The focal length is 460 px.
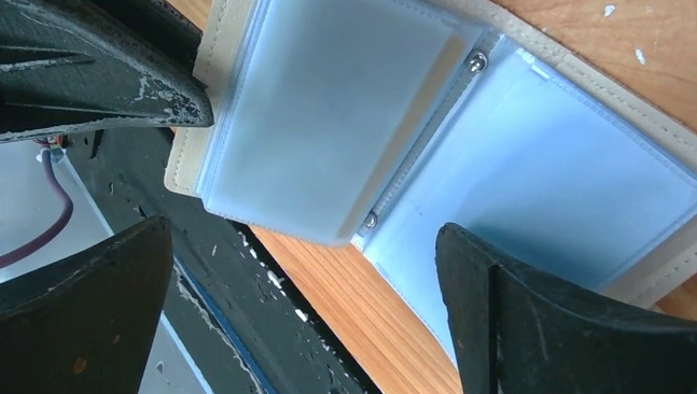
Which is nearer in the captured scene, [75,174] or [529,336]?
[529,336]

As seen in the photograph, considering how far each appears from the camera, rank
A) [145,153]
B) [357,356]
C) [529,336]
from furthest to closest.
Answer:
1. [145,153]
2. [357,356]
3. [529,336]

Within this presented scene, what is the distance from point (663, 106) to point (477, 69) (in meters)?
0.05

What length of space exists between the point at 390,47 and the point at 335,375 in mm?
159

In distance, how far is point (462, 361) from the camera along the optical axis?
0.12 m

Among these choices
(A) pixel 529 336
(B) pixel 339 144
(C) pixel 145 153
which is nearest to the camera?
(A) pixel 529 336

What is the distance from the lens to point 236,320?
10.64 inches

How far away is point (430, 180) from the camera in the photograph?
158 millimetres

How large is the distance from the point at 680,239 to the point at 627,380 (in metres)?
0.08

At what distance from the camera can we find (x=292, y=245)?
22.2cm

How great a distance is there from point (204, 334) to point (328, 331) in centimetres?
10.9

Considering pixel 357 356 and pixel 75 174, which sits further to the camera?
pixel 75 174

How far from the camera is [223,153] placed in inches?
5.80

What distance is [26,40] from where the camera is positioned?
0.386ft

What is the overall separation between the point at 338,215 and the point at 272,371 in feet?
0.43

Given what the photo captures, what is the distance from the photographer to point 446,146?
0.498ft

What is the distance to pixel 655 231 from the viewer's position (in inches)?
4.72

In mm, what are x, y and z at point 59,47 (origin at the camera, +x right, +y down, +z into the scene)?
(-78, -40, 118)

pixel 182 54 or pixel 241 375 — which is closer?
pixel 182 54

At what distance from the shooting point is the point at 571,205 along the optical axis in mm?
132

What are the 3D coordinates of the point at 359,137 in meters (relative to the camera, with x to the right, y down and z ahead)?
(0.003, -0.019, 0.149)

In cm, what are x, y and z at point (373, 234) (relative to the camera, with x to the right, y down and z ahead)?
(0.9, 1.4, 17.8)
